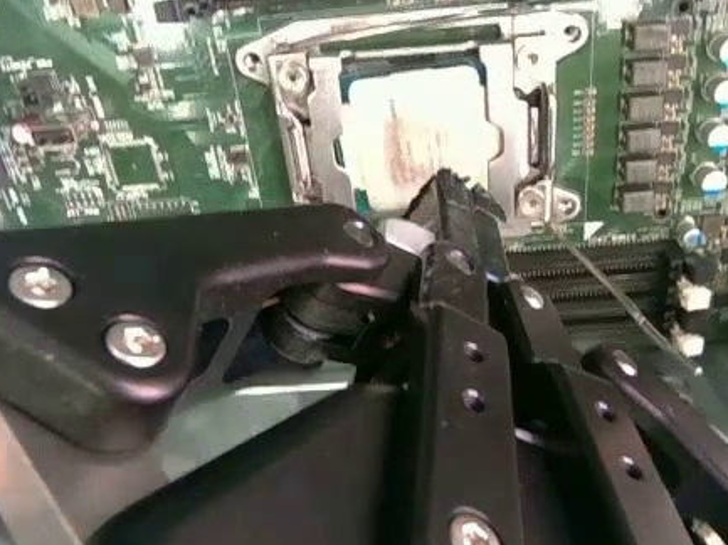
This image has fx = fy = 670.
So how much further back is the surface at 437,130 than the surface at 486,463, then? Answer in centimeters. 12.5
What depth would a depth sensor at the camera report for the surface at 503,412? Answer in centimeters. 8.3
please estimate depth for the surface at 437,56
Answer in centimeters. 19.1
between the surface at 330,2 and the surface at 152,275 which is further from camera surface at 330,2
